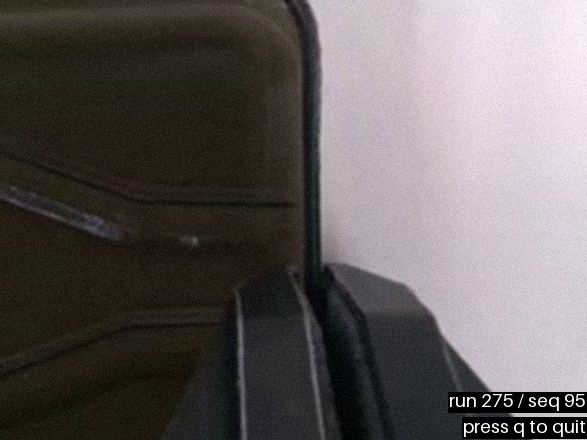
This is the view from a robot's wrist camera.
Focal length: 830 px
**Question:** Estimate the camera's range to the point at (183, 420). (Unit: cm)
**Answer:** 6.7 centimeters

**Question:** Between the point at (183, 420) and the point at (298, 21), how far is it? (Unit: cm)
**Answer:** 6.0 centimeters

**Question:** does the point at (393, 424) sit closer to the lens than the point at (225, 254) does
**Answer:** Yes

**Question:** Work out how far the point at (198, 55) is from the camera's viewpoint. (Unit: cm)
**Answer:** 10.8 centimeters

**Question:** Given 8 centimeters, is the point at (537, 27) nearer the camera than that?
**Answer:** No

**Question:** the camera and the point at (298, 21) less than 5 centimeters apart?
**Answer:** No

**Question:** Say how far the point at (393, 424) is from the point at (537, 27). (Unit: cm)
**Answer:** 7.4 centimeters

